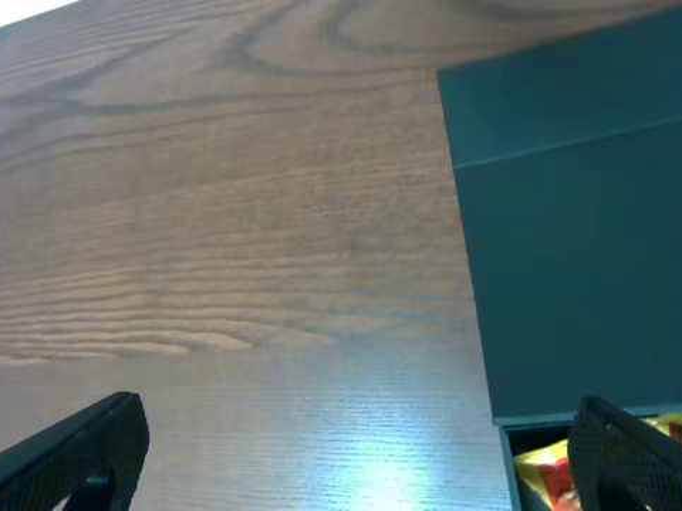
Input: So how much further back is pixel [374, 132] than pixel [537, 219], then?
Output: approx. 6.6cm
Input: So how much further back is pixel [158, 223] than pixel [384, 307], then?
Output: approx. 6.8cm
